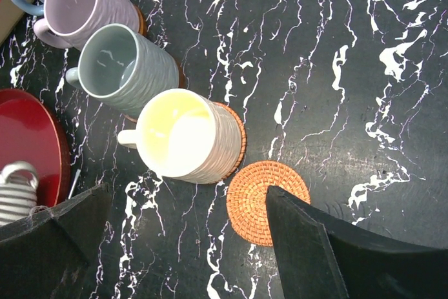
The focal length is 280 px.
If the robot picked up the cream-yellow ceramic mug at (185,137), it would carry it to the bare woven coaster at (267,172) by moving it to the right in the frame.
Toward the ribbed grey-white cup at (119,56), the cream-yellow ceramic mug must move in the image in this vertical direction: up.
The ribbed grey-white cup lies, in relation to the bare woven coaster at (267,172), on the left side of it in the image.
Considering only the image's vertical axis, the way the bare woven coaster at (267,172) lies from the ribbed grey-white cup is down.
